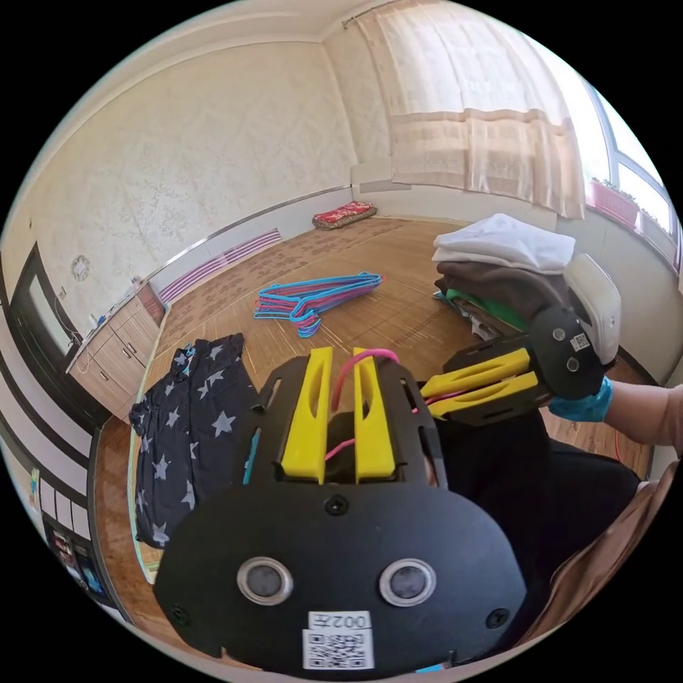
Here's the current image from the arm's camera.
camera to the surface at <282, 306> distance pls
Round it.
Looks like 63 centimetres.
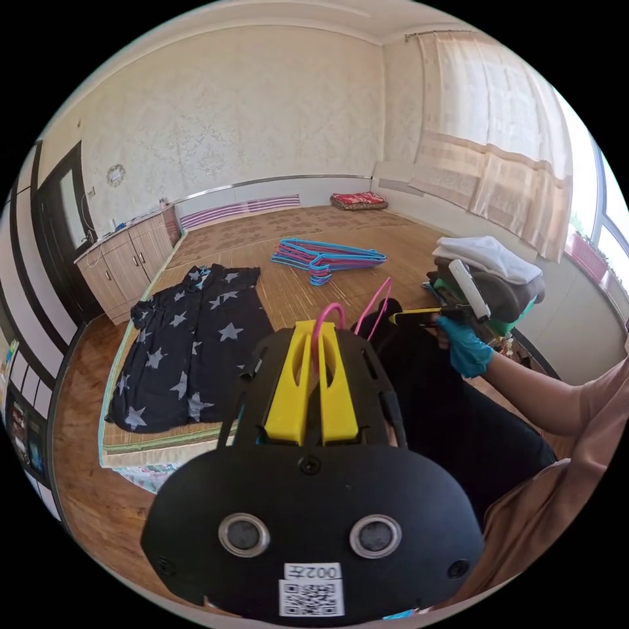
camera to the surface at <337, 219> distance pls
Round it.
Looks like 136 centimetres.
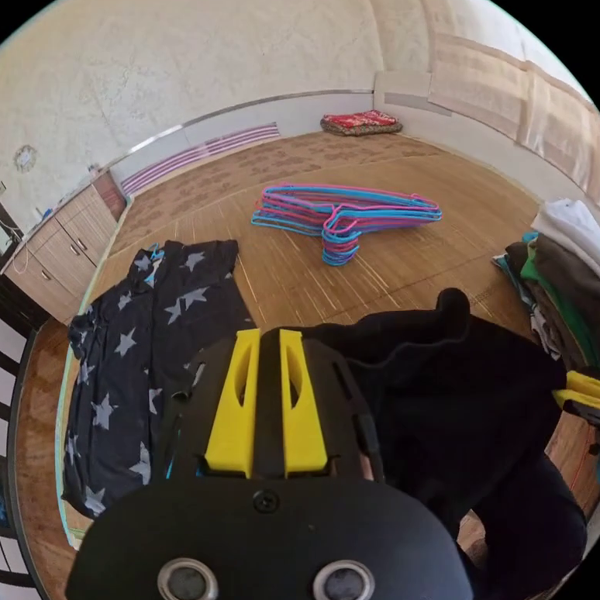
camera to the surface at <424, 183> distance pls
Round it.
Looks like 71 centimetres.
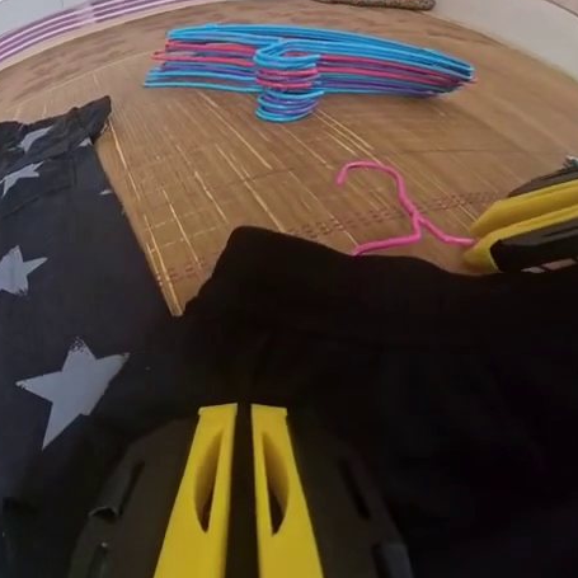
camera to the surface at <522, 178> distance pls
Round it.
Looks like 37 centimetres.
